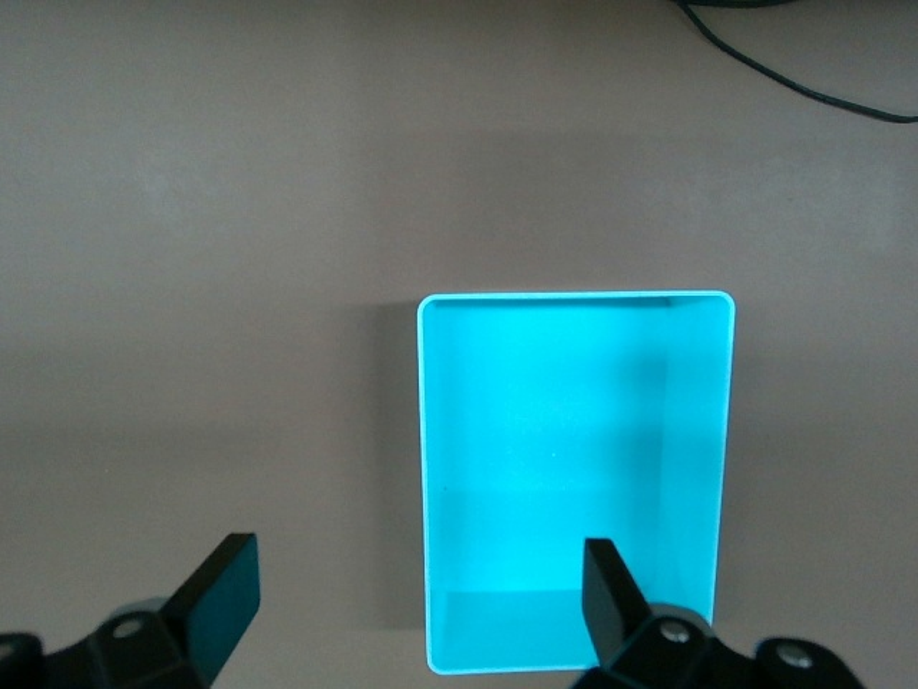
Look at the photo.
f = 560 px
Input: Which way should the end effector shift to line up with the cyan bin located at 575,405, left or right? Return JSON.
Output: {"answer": "right"}
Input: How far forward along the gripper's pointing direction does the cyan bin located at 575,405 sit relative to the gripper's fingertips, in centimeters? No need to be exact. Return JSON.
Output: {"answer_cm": 36}
